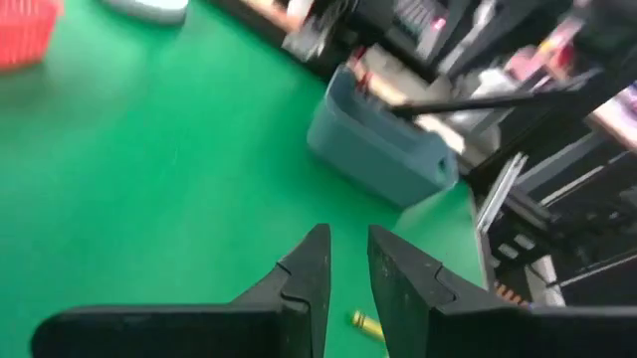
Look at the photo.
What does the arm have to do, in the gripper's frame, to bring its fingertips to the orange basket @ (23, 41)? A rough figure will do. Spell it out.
Left twenty-six centimetres, up seven centimetres, forward twenty centimetres
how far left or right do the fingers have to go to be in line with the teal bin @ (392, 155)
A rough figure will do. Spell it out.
Right seven centimetres
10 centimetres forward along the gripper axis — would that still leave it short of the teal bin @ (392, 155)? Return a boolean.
True
